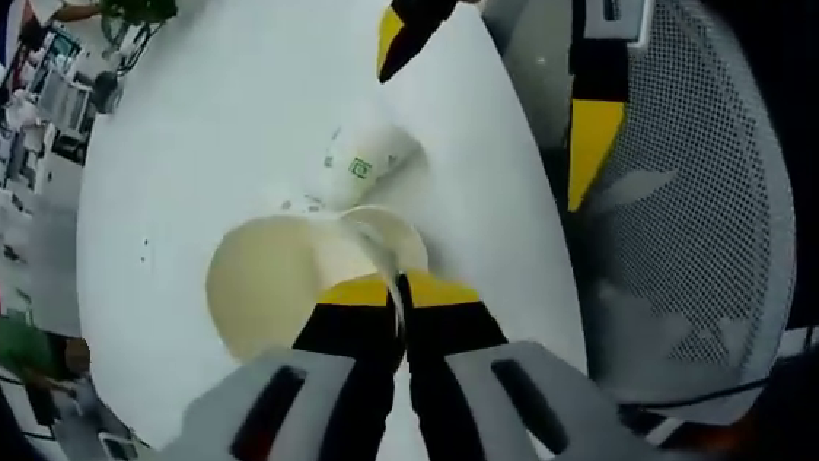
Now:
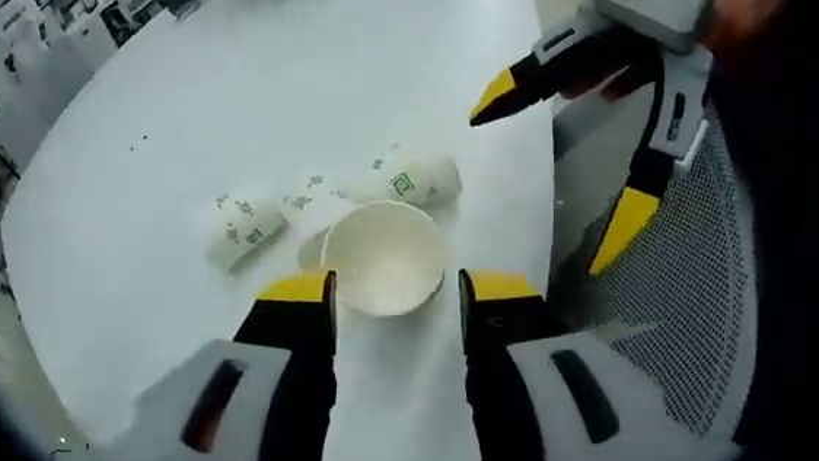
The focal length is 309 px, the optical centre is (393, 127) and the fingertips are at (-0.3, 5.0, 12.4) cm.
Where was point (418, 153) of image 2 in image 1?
[360, 133]
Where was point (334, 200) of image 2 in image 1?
[311, 217]
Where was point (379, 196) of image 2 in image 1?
[346, 189]
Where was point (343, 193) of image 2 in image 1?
[315, 196]
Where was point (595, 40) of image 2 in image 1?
out of view
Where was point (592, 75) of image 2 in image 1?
out of view
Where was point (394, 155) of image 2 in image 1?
[337, 146]
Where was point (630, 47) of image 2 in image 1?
out of view
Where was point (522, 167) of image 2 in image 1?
[470, 85]
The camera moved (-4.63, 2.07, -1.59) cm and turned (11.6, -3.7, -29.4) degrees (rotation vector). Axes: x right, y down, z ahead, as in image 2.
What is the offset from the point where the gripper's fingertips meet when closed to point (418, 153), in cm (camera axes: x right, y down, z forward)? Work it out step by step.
Match in image 1: (360, 133)
Lens distortion: small
With the camera's turn undone = (360, 133) rotated by (-11.6, 3.7, 29.4) degrees = (364, 181)
Disparity in x = 364 - 418 = -54 px
Pixels from centre = 364 - 393 = -29 px
Depth = (focal length * move right - pixels from centre * move ahead) / disparity = (309 * (-4.63) - (-29) * (-1.59)) / (-54) = (-1430.67 - 46.11) / (-54) = -1476.78 / (-54) = 27.3 cm
Right of the camera = (x - centre x) * depth / focal length = (418 - 393) * 27.3 / 309 = 2.2 cm
Down from the camera = (y - centre y) * depth / focal length = (153 - 127) * 27.3 / 309 = 2.3 cm
From the fingertips = (right, down, depth) - fingertips = (2.2, 2.3, 27.3) - (-0.3, 5.0, 12.4) = (2.5, -2.7, 14.9) cm
Between the fingers? no
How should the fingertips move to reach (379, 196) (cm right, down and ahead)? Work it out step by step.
Match in image 1: (346, 189)
Lens distortion: small
With the camera's turn undone = (346, 189) rotated by (-11.6, 3.7, 29.4) degrees = (322, 226)
Disparity in x = 322 - 379 = -57 px
Pixels from centre = 322 - 393 = -71 px
Depth = (focal length * move right - pixels from centre * move ahead) / disparity = (309 * (-4.63) - (-71) * (-1.59)) / (-57) = (-1430.67 - 112.89) / (-57) = -1543.56 / (-57) = 27.1 cm
Right of the camera = (x - centre x) * depth / focal length = (379 - 393) * 27.1 / 309 = -1.2 cm
Down from the camera = (y - centre y) * depth / focal length = (196 - 127) * 27.1 / 309 = 6.1 cm
From the fingertips = (right, down, depth) - fingertips = (-1.2, 6.1, 27.1) - (-0.3, 5.0, 12.4) = (-0.9, 1.1, 14.7) cm
Between the fingers? no
